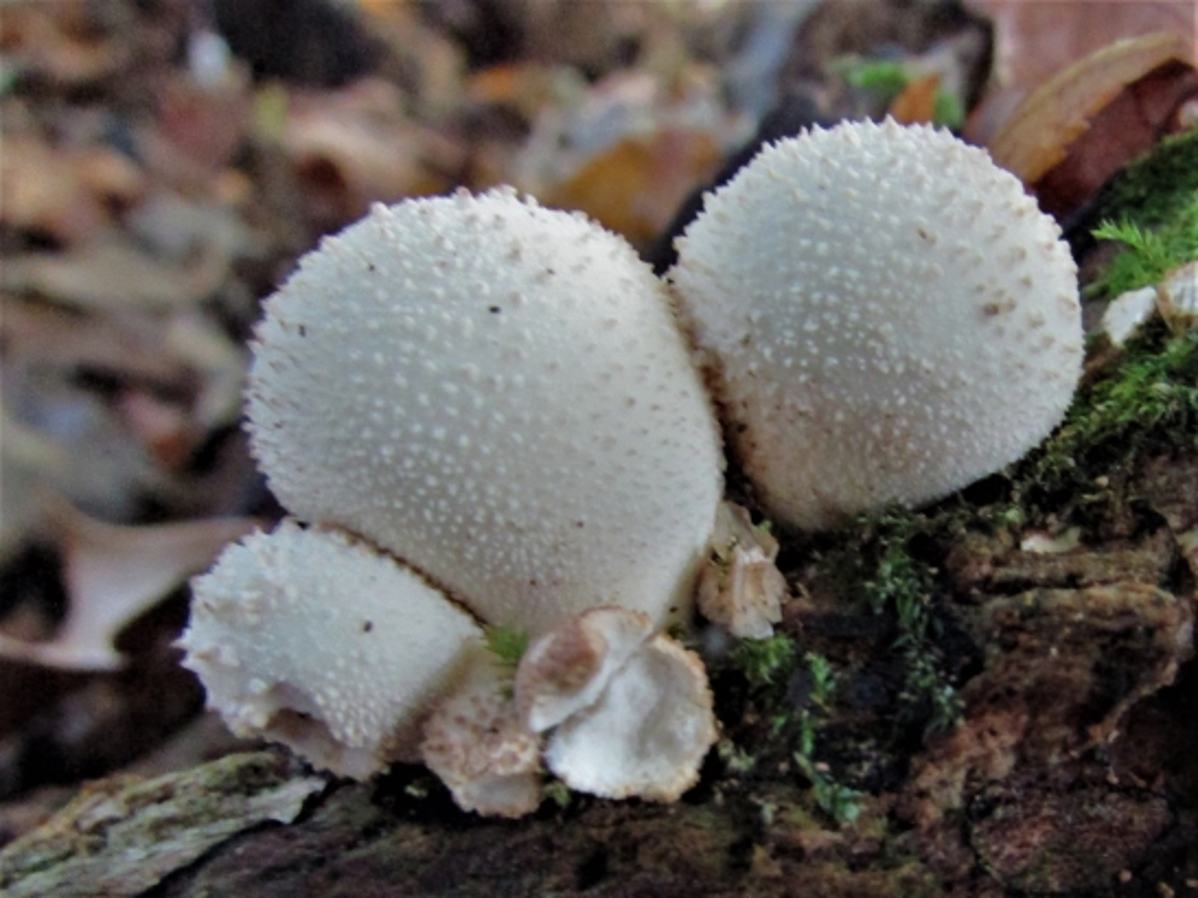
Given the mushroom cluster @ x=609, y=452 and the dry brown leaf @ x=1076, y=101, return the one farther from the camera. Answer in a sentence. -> Between the dry brown leaf @ x=1076, y=101 and the mushroom cluster @ x=609, y=452, the one that lies farther from the camera is the dry brown leaf.
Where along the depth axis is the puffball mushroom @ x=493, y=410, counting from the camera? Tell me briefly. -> The depth of the puffball mushroom @ x=493, y=410 is 111 millimeters.
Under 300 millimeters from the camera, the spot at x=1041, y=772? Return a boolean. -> True
